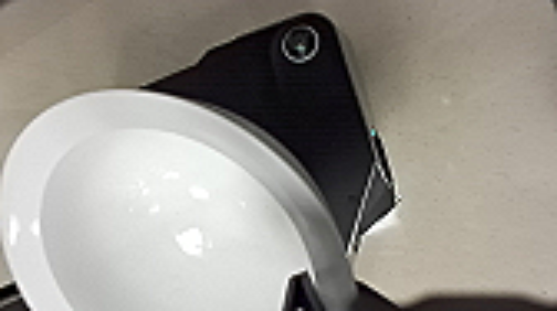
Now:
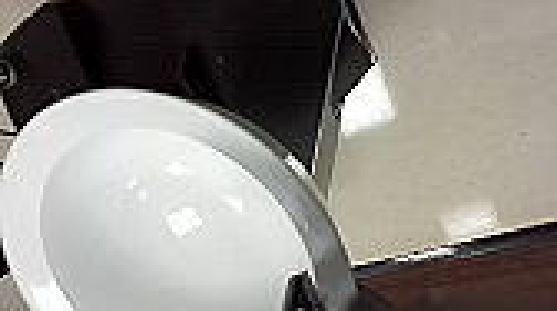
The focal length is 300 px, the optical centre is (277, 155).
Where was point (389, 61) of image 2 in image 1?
[405, 192]
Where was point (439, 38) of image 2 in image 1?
[454, 179]
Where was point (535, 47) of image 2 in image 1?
[547, 204]
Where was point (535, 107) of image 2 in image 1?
[552, 263]
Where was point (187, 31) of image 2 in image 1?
hidden
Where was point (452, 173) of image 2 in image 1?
out of view
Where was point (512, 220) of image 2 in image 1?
out of view
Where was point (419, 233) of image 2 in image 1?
out of view
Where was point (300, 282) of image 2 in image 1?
on the gripper
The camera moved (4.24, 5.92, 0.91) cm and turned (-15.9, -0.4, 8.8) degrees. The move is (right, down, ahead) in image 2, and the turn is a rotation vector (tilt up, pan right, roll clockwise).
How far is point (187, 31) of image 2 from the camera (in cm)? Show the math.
Same point in image 1: hidden, so can't triangulate
Depth ~ 42.8 cm
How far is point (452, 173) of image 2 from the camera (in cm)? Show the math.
Same point in image 1: out of view, so can't triangulate
Depth ~ 69.4 cm
